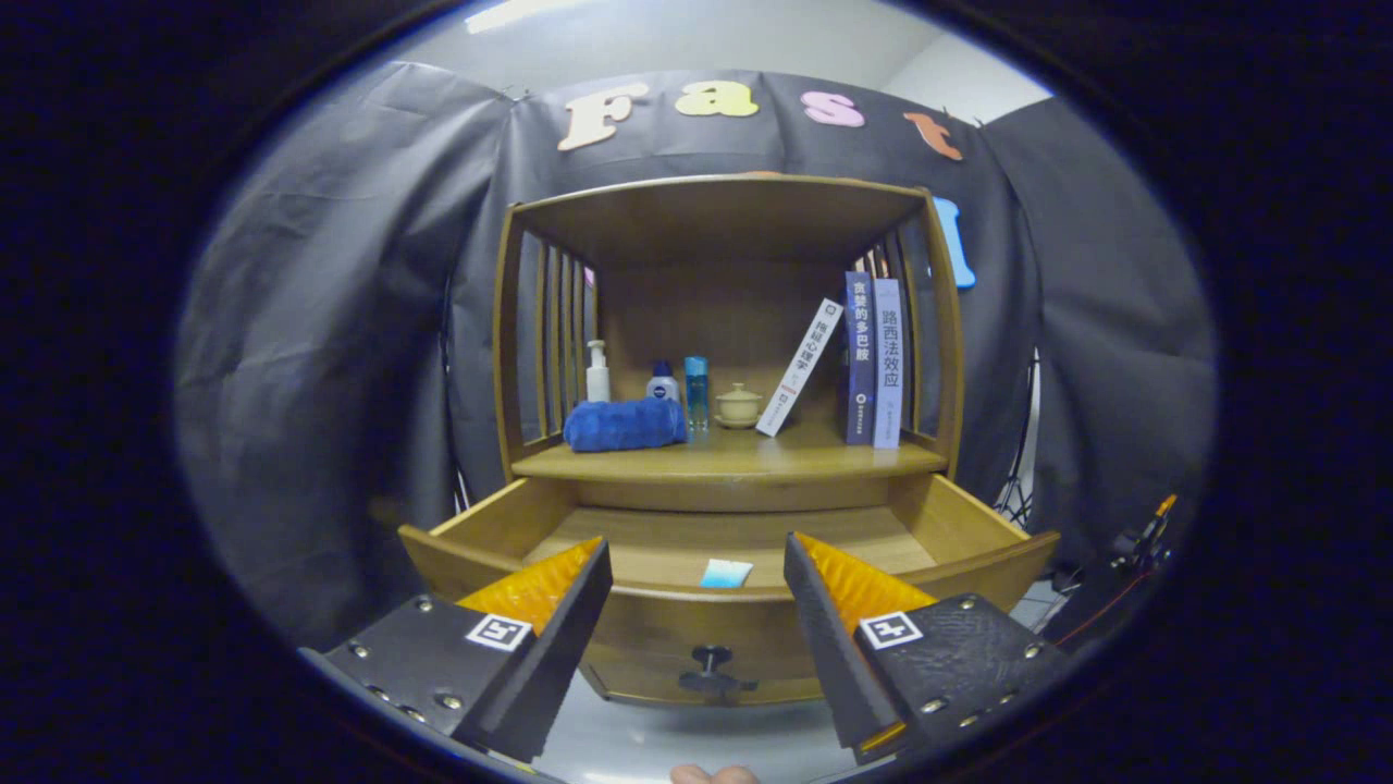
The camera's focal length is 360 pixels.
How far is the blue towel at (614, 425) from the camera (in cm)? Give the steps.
Actual size ≈ 16.9 cm
Endpoints: (564, 429), (684, 420)
Apparent size = √((684 − 564)² + (429 − 420)²) = 120 px
Depth = focal length × actual size / apparent size = 360 × 16.9 / 120 = 50.7 cm
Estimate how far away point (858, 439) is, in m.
0.463
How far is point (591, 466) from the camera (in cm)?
40.4
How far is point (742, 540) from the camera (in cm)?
42.6
